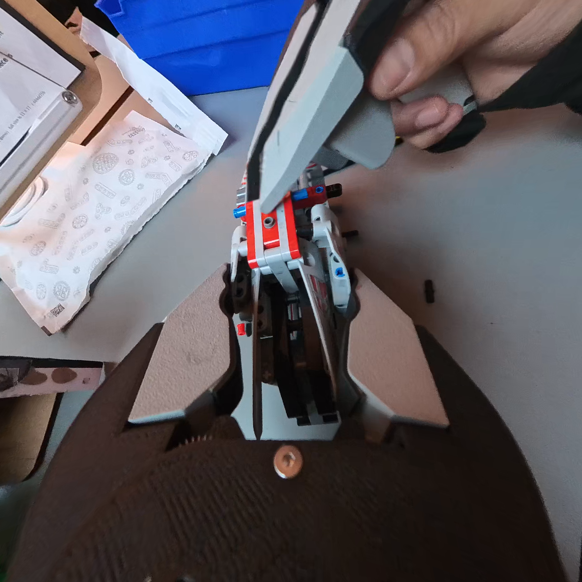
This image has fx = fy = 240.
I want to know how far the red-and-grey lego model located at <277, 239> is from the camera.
4.4 inches

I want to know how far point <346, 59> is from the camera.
3.4 inches

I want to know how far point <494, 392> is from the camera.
5.8 inches

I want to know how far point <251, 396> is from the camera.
7.1 inches

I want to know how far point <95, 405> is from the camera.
2.5 inches

